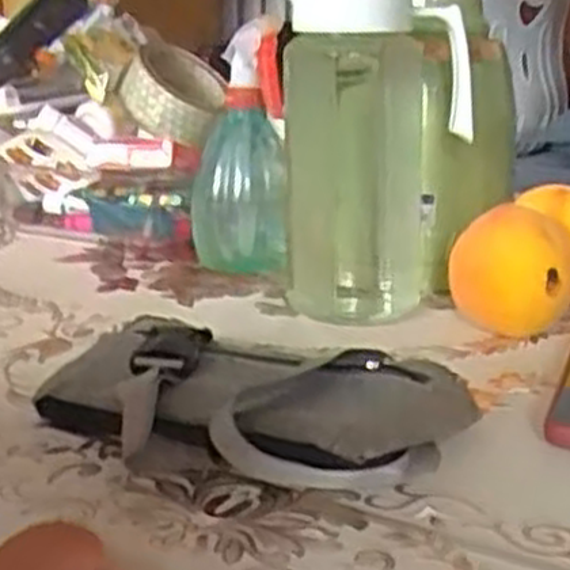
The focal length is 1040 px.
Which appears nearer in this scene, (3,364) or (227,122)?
(3,364)

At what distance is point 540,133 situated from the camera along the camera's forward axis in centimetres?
161.7

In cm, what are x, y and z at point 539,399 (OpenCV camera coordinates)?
(13.1, 5.9, 52.5)

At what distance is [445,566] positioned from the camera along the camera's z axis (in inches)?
14.80

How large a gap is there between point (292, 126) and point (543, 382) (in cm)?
26.4

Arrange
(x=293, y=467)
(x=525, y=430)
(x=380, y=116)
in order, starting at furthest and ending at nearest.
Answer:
(x=380, y=116)
(x=525, y=430)
(x=293, y=467)

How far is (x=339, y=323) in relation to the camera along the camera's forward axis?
65.4 cm

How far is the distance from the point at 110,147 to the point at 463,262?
0.998 ft

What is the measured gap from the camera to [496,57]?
694 millimetres

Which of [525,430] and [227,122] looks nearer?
[525,430]

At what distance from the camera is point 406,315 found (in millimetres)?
660

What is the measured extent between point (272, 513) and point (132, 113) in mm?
474

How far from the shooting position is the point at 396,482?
1.419ft

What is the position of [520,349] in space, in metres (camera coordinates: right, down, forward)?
(0.137, 0.037, 0.594)

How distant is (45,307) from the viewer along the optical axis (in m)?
0.69

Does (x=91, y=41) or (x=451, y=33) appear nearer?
(x=451, y=33)

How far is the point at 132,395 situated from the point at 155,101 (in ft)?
1.28

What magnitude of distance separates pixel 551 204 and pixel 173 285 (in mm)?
271

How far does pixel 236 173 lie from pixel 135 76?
0.12 metres

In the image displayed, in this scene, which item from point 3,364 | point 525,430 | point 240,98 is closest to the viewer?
point 525,430

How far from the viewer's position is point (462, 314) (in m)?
0.65

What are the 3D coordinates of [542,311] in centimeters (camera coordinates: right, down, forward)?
(15.1, 1.6, 60.1)

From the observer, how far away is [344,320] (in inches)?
25.78
